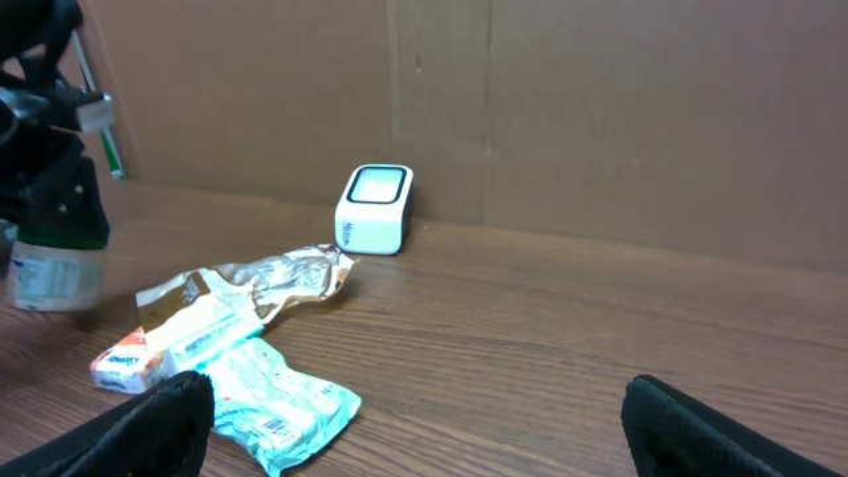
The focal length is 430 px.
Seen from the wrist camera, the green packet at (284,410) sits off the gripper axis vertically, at sixteen centimetres down.
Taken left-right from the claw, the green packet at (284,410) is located ten centimetres left.
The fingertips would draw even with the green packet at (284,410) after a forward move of fifteen centimetres.
